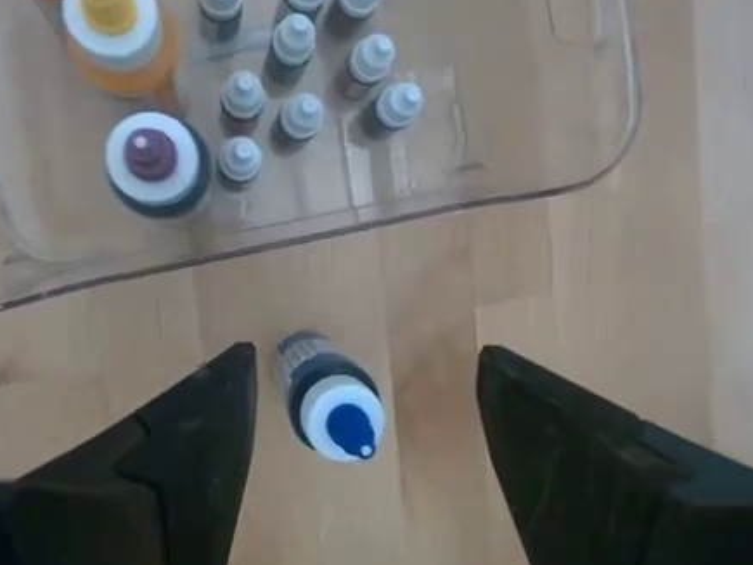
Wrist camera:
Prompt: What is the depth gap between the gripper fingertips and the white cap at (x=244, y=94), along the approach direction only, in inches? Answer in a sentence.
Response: The axial distance from the jaws to the white cap at (x=244, y=94) is 6.0 inches.

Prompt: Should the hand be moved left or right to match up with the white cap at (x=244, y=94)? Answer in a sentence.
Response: With respect to the fingers, the white cap at (x=244, y=94) is located on the left.

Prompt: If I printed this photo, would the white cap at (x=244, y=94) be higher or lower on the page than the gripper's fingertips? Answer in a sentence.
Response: In the photo, the white cap at (x=244, y=94) appears higher than the gripper's fingertips.

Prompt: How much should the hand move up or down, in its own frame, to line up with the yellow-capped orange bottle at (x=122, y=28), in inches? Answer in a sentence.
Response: The up/down offset of the yellow-capped orange bottle at (x=122, y=28) from the tool axis, in the tool frame, is 2.8 inches up.

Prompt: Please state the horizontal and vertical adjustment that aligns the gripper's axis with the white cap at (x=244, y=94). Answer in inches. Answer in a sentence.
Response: To center the white cap at (x=244, y=94) on the tool axis, the gripper moves 1.6 inches left and 2.0 inches up.

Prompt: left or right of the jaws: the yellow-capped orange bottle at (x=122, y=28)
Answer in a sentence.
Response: To center on the yellow-capped orange bottle at (x=122, y=28), the arm must translate left.

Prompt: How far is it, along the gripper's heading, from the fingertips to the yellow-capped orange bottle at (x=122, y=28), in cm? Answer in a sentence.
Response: Measured along the approach axis, the fingertips are short of the yellow-capped orange bottle at (x=122, y=28) by 8.4 centimeters.

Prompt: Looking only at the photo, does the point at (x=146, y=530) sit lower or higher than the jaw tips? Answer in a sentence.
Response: The point at (x=146, y=530) is lower in the photo.

